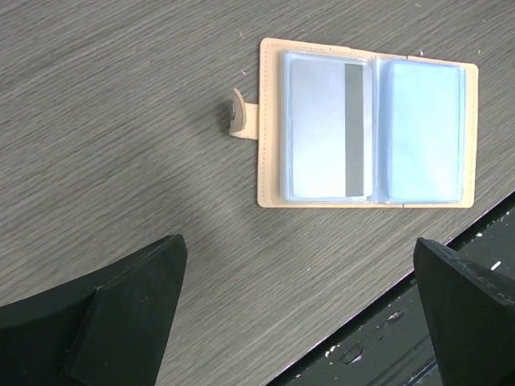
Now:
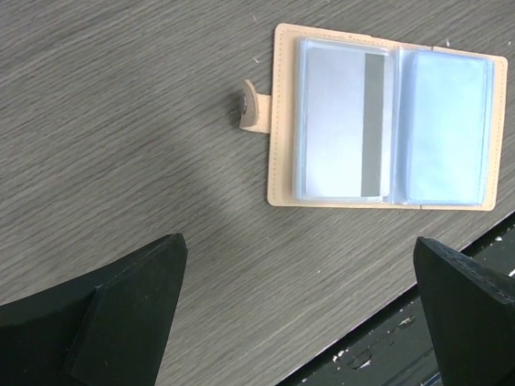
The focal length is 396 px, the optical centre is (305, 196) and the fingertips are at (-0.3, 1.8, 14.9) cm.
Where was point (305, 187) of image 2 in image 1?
[292, 189]
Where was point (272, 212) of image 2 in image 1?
[262, 213]
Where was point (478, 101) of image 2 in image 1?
[452, 106]
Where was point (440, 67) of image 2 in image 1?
[415, 74]
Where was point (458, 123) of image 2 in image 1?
[435, 126]
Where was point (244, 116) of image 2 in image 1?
[233, 122]
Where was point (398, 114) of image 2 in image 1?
[378, 119]
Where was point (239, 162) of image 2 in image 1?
[230, 167]
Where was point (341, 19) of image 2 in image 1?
[322, 33]
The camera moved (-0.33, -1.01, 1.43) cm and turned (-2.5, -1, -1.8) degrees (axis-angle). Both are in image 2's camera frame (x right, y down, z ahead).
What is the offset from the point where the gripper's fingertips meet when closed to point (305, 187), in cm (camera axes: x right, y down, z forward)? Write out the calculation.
Match in image 1: (292, 189)
Lens distortion: small
Without the rotation = (292, 189) rotated by (2.5, 1, 1.8) degrees = (299, 171)
Parallax in y = 171 − 187 = -16 px
Pixels from centre = 171 − 196 = -25 px
Depth = (focal length × move down − pixels from centre × move ahead) / parallax = (396 × (-1.01) − (-25) × 1.43) / (-16) = (-399.96 − (-35.75)) / (-16) = -364.21 / (-16) = 22.8 cm
Right of the camera = (x − centre x) × depth / focal length = (305 − 305) × 22.8 / 396 = 0.0 cm
Down from the camera = (y − centre y) × depth / focal length = (187 − 196) × 22.8 / 396 = -0.5 cm
Offset = (right, down, depth) − fingertips = (0.0, -0.5, 22.8) − (-0.3, 1.8, 14.9) = (0.3, -2.3, 7.9) cm
Would the fingertips close on that exact spot? no
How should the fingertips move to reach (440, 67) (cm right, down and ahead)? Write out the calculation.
Match in image 1: (415, 74)
Lens distortion: small
Without the rotation = (415, 74) rotated by (2.5, 1, 1.8) degrees = (428, 58)
Parallax in x = 428 − 440 = -12 px
Pixels from centre = 428 − 305 = 123 px
Depth = (focal length × move right − pixels from centre × move ahead) / parallax = (396 × (-0.33) − 123 × 1.43) / (-12) = (-130.68 − 175.89) / (-12) = -306.57 / (-12) = 25.5 cm
Right of the camera = (x − centre x) × depth / focal length = (440 − 305) × 25.5 / 396 = 8.7 cm
Down from the camera = (y − centre y) × depth / focal length = (67 − 196) × 25.5 / 396 = -8.3 cm
Offset = (right, down, depth) − fingertips = (8.7, -8.3, 25.5) − (-0.3, 1.8, 14.9) = (9.0, -10.1, 10.6) cm
Would the fingertips close on that exact spot? no
